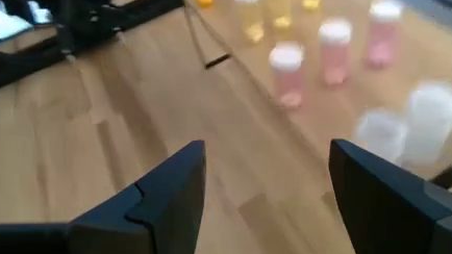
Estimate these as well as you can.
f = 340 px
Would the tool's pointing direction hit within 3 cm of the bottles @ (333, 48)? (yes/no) no
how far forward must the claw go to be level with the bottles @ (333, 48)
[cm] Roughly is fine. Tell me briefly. Estimated 18 cm.
